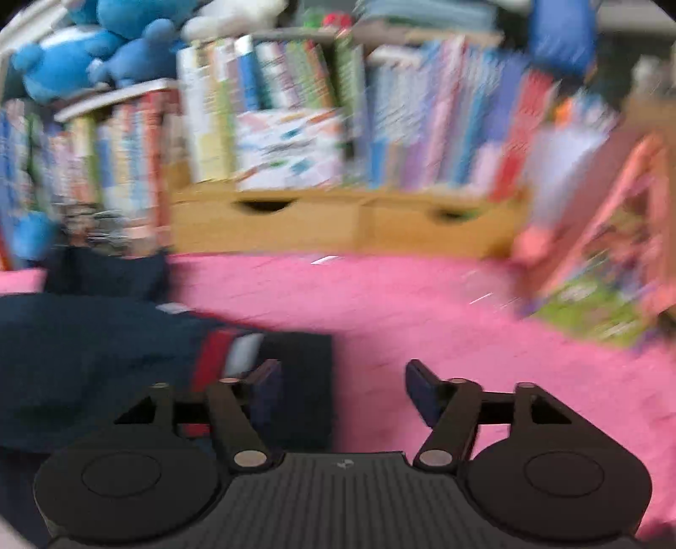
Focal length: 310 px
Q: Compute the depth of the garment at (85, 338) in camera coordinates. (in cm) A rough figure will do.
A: about 19 cm
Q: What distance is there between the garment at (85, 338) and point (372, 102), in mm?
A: about 397 mm
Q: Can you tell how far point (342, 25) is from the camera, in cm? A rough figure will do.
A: about 35 cm
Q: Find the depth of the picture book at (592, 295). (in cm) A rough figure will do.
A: about 27 cm
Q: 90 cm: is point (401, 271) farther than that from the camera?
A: no
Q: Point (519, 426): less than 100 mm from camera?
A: yes
